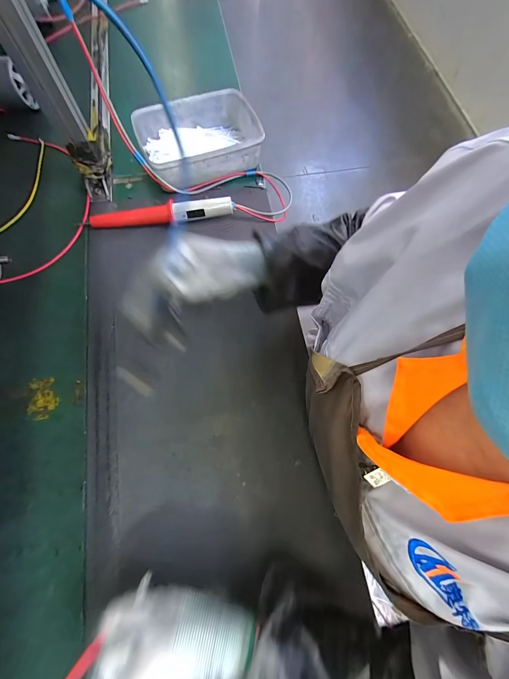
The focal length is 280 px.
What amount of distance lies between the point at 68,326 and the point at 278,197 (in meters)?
0.45

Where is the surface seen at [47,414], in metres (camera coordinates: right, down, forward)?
(-0.301, 0.109, 0.411)

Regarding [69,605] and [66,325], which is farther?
[66,325]

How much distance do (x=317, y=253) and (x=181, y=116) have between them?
467 millimetres

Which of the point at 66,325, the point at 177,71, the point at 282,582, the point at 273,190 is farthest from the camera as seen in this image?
the point at 177,71

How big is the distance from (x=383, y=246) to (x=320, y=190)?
1.45 m

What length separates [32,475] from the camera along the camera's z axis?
0.39m

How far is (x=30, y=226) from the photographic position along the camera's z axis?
1.546ft

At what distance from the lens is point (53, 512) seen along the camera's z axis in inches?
14.72

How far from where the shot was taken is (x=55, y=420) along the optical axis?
407mm

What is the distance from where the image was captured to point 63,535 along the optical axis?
364 millimetres

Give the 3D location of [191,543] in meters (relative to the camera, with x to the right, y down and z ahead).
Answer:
(-0.081, 0.263, 0.364)

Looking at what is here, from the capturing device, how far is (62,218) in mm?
504

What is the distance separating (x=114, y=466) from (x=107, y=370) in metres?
0.14

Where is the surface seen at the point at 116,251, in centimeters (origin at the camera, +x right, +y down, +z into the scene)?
(-23.9, -15.3, 48.8)

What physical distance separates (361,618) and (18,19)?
0.80 metres

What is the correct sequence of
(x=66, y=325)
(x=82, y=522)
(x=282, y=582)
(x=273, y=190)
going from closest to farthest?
(x=282, y=582)
(x=82, y=522)
(x=66, y=325)
(x=273, y=190)

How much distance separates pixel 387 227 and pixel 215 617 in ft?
1.28

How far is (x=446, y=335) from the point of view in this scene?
0.18 m

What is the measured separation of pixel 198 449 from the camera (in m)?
0.40

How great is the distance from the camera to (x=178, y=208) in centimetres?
49.1

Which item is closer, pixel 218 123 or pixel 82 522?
pixel 82 522

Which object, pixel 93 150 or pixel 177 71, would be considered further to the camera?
pixel 177 71
